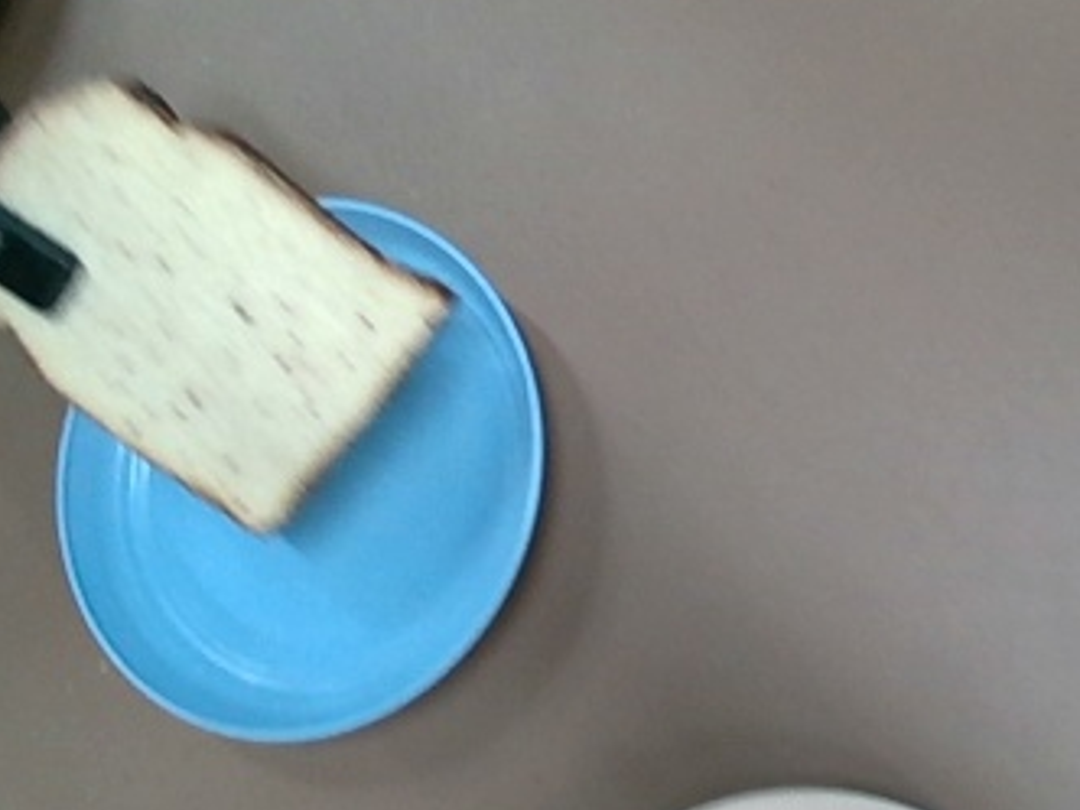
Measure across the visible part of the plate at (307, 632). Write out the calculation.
Actual size: about 19.4 cm
Opposite edges: (116, 661), (518, 330)
Size in pixels = sqrt((518 - 116)^2 + (661 - 330)^2) = 521 px
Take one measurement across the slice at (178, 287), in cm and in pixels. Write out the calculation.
Actual size: about 9.8 cm
Opposite edges: (91, 410), (265, 167)
Size in pixels = sqrt((265 - 91)^2 + (410 - 167)^2) = 299 px
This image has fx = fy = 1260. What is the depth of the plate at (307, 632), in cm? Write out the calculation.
Depth = focal length * actual size / size in pixels = 1260 * 19.4 / 521 = 46.9 cm
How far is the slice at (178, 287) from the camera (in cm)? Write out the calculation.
Depth = focal length * actual size / size in pixels = 1260 * 9.8 / 299 = 41.3 cm
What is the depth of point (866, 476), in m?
0.430
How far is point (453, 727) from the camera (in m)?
0.452
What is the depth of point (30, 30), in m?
0.541
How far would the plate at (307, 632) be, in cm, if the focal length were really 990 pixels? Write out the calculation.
Depth = focal length * actual size / size in pixels = 990 * 19.4 / 521 = 36.9 cm
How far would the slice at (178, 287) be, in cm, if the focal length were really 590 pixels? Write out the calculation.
Depth = focal length * actual size / size in pixels = 590 * 9.8 / 299 = 19.3 cm
